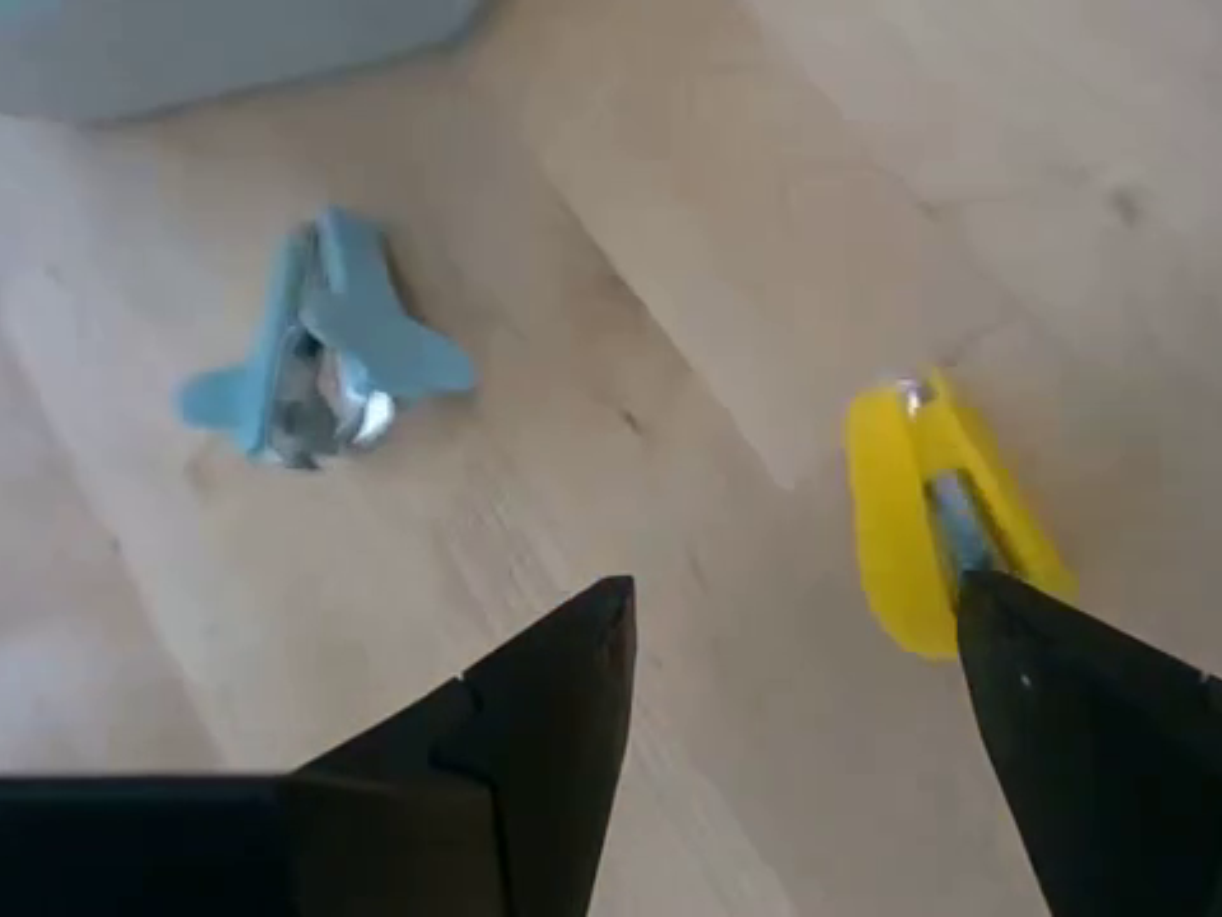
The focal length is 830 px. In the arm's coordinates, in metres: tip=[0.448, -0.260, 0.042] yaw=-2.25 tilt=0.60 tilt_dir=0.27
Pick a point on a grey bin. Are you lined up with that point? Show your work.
Grey bin: at (47, 59)
Where the gripper would land if it went straight down: (870, 573)
Offset right in the picture ≈ -0.158 m
Offset up in the picture ≈ 0.099 m
Picture right, in the arm's axes = (cos(yaw), sin(yaw)) = (cos(-2.25), sin(-2.25)) = (-0.628, -0.778)
Picture up, in the arm's axes = (-sin(yaw), cos(yaw)) = (0.778, -0.628)
Move = offset right · picture right + offset up · picture up = -0.158 · (-0.628, -0.778) + 0.099 · (0.778, -0.628) = (0.176, 0.061) m
Goal = tip + move = (0.448, -0.260) + (0.176, 0.061) = (0.624, -0.199) m
Length of the move = √(0.176² + 0.061²) = 0.186 m
Lined up (within 0.02 m)? 0.186 ≥ 0.02, so no
